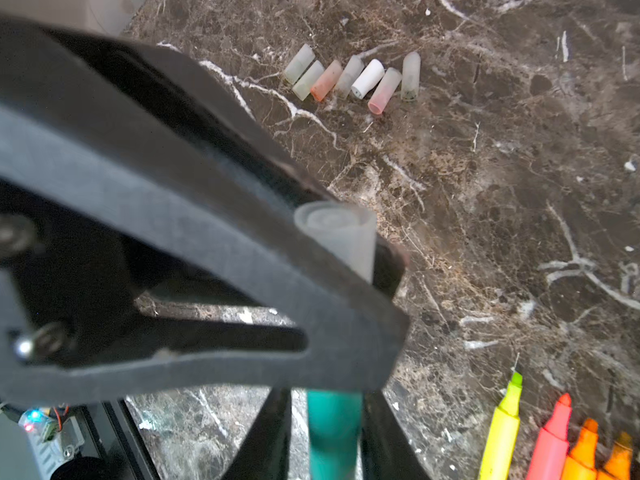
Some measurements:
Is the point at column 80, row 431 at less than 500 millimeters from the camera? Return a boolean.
true
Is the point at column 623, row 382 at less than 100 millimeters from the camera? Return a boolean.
false
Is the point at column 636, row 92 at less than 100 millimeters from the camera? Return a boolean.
false
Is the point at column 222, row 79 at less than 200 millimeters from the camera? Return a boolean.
false
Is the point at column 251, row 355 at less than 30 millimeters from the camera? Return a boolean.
false
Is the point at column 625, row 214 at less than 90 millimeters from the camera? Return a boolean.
false
